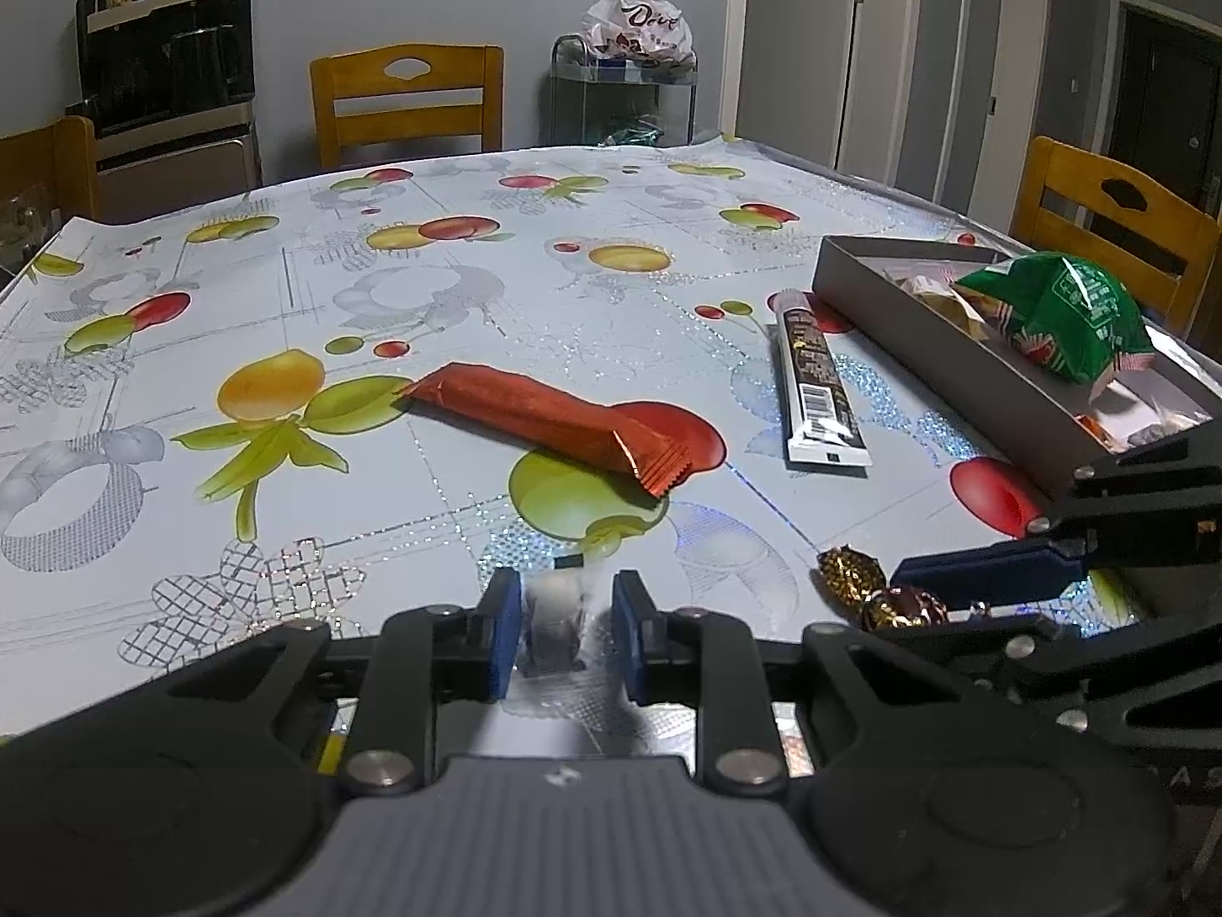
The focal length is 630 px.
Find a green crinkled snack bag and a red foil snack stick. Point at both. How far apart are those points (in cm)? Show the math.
Green crinkled snack bag: pixel (1055, 306), depth ≈ 26.1 cm
Red foil snack stick: pixel (588, 432), depth ≈ 22.3 cm
Gap in the image plane ≈ 27.7 cm
Depth gap = 26.1 - 22.3 = 3.8 cm
Straight-line distance = sqrt(gap in the image plane^2 + depth gap^2) = sqrt(27.7^2 + 3.8^2) = 28.0 cm
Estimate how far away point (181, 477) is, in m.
0.212
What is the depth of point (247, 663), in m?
0.084
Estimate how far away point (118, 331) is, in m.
0.319
